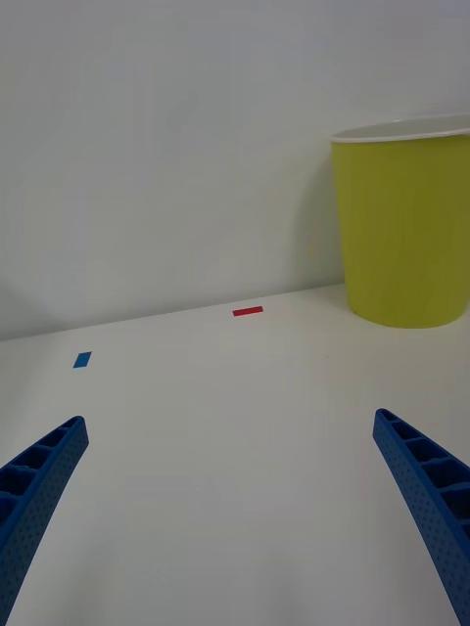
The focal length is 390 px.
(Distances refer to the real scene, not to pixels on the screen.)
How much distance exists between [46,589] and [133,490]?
3.41 inches

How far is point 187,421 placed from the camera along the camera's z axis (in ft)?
1.300

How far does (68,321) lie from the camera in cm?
62.2

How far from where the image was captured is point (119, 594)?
0.254m

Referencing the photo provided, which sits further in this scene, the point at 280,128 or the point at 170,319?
the point at 170,319

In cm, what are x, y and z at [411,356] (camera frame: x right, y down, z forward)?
(20.5, 4.8, 44.1)

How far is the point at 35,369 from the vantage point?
529 mm

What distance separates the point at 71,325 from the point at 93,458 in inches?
12.38

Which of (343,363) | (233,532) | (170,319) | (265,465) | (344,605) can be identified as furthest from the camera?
(170,319)

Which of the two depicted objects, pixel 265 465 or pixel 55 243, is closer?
pixel 265 465

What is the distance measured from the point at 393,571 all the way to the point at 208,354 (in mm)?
315

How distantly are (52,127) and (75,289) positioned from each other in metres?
0.229

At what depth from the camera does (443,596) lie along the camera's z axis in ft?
0.747

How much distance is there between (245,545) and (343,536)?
2.72 inches

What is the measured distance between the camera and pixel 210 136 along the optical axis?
1.699ft

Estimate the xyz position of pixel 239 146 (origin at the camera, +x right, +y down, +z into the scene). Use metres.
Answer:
(0.008, -0.232, 0.527)

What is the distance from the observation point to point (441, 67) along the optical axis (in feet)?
1.657

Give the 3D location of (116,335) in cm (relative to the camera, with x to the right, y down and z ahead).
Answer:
(-17.8, 3.2, 58.1)

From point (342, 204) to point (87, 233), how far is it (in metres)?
0.359

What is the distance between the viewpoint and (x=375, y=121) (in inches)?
20.83

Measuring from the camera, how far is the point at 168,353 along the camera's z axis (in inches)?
20.35

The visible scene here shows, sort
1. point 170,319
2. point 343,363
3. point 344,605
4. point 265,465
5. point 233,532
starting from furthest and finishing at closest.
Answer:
point 170,319 → point 343,363 → point 265,465 → point 233,532 → point 344,605

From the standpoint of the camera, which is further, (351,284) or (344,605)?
(351,284)
